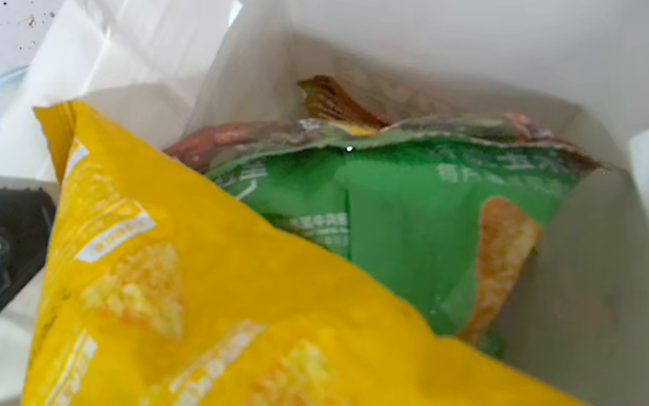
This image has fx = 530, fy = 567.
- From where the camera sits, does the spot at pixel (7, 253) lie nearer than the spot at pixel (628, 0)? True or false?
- true
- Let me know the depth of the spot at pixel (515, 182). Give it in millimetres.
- 155 mm
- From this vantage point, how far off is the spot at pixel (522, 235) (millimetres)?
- 152 mm
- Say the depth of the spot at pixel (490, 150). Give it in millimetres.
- 156 mm
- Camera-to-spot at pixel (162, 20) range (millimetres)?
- 142 mm
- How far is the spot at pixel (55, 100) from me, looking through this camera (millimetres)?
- 118 mm
